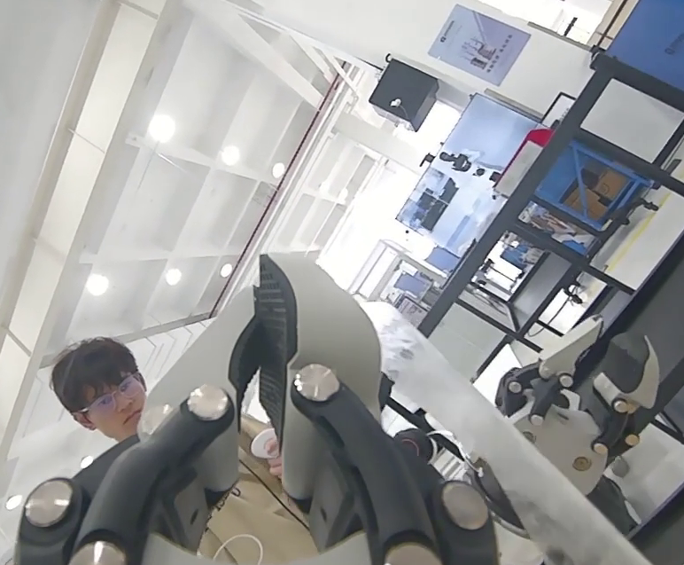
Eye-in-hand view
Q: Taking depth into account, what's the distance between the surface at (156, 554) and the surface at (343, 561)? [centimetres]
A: Around 2.8 cm, point to point.
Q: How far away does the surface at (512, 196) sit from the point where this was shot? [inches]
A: Somewhere near 28.9 in.
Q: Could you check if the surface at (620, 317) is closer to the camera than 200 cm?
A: yes
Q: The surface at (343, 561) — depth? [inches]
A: It's 2.6 in away.
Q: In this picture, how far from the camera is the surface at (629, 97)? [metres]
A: 3.828 m or so.
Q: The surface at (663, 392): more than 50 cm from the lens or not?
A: yes
